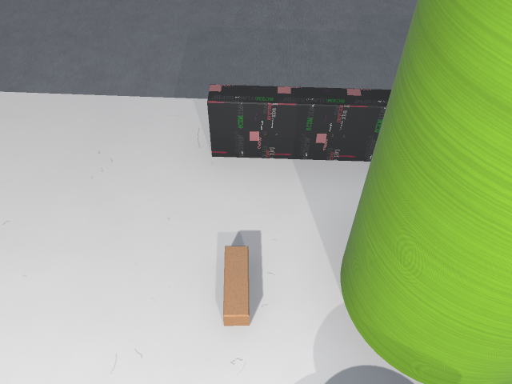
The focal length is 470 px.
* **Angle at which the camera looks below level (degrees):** 50 deg
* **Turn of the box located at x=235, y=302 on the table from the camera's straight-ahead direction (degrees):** 2 deg
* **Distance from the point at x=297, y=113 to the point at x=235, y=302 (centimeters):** 15 centimeters
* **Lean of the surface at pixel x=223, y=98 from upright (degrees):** 88 deg
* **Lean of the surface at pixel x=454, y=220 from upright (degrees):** 0 deg
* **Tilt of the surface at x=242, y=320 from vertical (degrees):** 1 deg
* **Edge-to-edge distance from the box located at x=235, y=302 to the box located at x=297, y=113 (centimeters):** 9 centimeters
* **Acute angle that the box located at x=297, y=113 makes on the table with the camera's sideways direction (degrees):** 2 deg
